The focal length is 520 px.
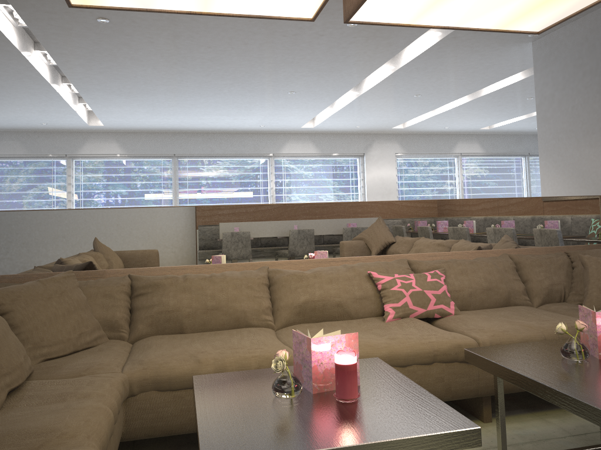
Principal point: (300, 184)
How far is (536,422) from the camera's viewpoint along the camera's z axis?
7.40 ft

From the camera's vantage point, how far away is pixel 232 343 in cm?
220

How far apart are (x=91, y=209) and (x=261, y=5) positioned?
4.45 feet

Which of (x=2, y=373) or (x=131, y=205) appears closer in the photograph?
(x=2, y=373)

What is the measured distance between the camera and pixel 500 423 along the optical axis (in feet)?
6.11

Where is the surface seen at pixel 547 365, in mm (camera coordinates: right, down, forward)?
(813, 597, 1709)

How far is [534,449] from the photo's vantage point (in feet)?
6.59

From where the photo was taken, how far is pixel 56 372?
74.7 inches

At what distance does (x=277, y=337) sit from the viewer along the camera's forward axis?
2.41m

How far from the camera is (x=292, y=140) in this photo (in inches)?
380

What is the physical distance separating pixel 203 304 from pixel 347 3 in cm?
162

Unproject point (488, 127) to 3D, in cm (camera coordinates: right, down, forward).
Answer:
(361, -109, 997)

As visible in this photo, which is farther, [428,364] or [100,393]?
[428,364]

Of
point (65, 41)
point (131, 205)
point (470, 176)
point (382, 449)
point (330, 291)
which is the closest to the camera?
point (382, 449)

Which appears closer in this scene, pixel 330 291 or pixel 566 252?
pixel 330 291

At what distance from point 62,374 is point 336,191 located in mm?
8241

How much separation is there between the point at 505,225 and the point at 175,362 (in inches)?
87.5

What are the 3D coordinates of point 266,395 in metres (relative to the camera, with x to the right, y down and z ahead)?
(-0.10, 0.61, 1.50)

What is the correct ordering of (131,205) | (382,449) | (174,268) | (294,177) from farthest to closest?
(294,177) → (131,205) → (174,268) → (382,449)

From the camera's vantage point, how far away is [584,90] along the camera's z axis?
4.26 metres

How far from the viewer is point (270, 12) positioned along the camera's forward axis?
8.11ft

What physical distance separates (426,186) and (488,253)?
24.0 ft

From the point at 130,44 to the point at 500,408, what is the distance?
13.3 ft
